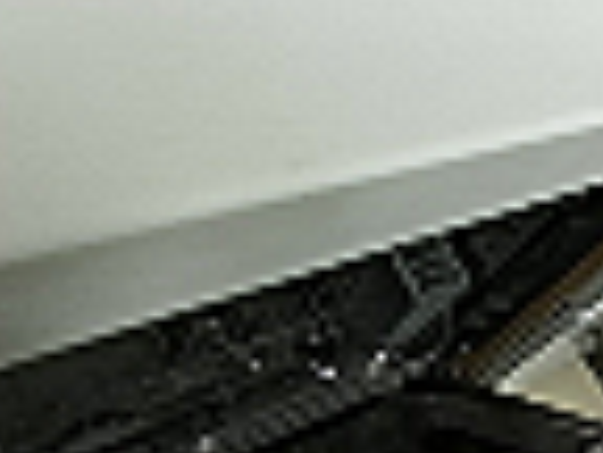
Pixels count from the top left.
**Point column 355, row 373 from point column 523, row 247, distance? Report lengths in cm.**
About 25.6 cm.

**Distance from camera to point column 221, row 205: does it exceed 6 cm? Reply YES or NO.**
YES.

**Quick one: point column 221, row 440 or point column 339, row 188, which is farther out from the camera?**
Point column 221, row 440.

